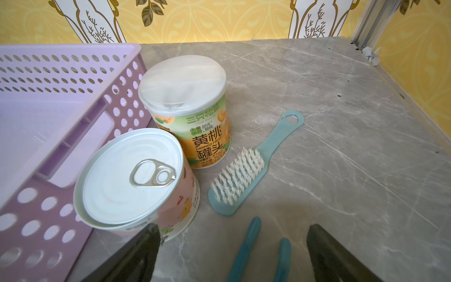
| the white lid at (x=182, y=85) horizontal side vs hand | Left. |
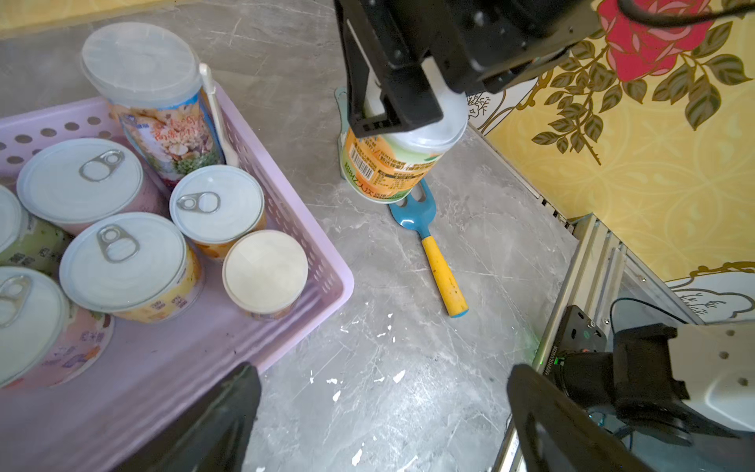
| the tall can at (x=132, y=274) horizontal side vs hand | Left. |
